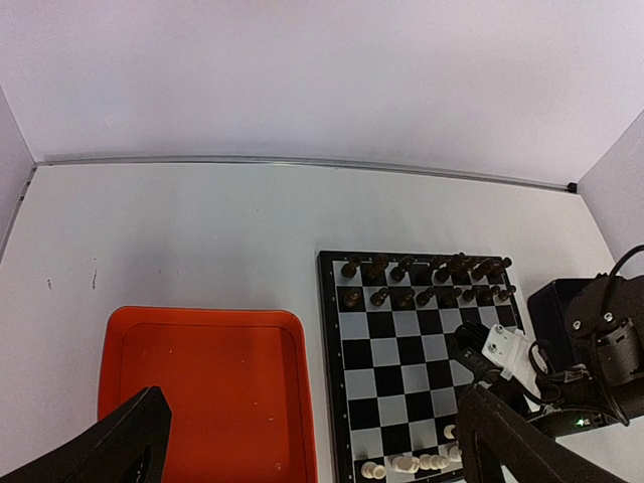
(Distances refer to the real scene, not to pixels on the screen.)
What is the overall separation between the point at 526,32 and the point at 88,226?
64.9cm

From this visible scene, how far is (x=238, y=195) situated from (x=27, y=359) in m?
0.34

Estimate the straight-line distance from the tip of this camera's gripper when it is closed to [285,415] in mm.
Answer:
250

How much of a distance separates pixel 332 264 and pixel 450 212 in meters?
0.23

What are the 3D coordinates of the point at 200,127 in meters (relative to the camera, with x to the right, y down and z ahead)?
(-0.158, -0.154, 0.452)

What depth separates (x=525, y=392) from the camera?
21.5cm

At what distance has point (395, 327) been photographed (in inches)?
14.55

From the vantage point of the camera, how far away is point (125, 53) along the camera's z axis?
1.091 feet

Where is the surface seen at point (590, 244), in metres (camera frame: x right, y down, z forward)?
(0.587, 0.017, 0.561)

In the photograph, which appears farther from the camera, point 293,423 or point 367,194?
point 367,194

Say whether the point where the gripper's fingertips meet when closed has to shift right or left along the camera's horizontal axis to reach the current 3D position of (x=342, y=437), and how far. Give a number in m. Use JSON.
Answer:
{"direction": "right", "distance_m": 0.030}

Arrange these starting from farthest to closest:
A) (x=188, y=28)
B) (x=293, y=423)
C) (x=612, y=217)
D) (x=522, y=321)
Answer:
(x=612, y=217), (x=522, y=321), (x=188, y=28), (x=293, y=423)

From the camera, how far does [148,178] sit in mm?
436

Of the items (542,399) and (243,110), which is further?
(243,110)

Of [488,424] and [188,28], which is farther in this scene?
[188,28]

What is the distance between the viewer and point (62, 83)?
1.110 feet

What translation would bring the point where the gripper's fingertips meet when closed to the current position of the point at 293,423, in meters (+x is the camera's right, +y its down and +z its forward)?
(-0.019, 0.132, 0.212)

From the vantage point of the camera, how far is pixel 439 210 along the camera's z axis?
1.667 ft

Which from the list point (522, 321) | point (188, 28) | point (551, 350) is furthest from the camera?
point (522, 321)

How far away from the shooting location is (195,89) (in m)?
0.40

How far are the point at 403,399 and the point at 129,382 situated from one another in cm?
28.3

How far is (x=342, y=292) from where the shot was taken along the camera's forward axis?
1.257ft

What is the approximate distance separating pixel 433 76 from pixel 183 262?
0.41m

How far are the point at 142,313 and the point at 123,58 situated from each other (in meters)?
0.30

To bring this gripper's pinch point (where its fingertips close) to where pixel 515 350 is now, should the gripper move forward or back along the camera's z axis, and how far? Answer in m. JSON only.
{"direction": "forward", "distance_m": 0.137}

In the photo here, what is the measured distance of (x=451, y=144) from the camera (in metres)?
0.54

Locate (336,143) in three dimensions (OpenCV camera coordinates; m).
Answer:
(0.037, -0.143, 0.517)
